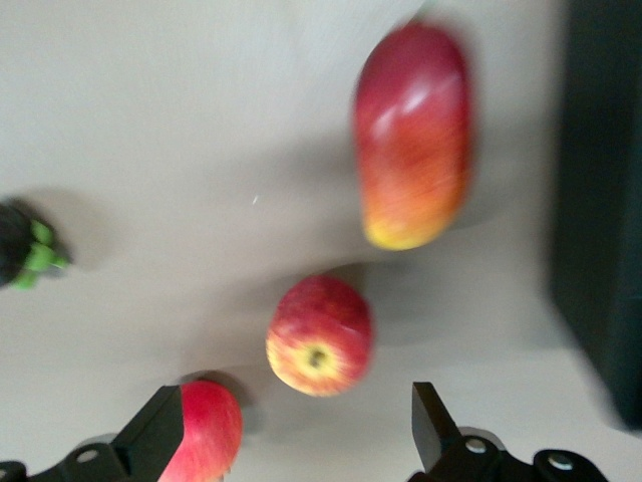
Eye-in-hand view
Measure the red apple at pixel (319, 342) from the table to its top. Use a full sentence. As it sits, the red apple at pixel (319, 342) is 6.4 cm tall.
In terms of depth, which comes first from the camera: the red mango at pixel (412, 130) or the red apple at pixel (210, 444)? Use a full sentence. Measured from the camera, the closer of the red mango at pixel (412, 130) and the red apple at pixel (210, 444) is the red mango.
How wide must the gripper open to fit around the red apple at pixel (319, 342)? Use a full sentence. From the image, the width of the red apple at pixel (319, 342) is estimated at 6.3 cm.
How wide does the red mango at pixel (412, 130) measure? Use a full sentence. The physical width of the red mango at pixel (412, 130) comes out to 5.5 cm.
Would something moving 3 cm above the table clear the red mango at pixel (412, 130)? Nope.
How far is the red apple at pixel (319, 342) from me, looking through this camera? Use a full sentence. The estimated depth of the red apple at pixel (319, 342) from the camera is 22.3 cm.
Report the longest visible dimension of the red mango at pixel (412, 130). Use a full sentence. The longest visible dimension of the red mango at pixel (412, 130) is 11.2 cm.
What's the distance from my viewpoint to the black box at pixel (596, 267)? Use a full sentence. The distance between the lens and the black box at pixel (596, 267) is 19.5 cm.
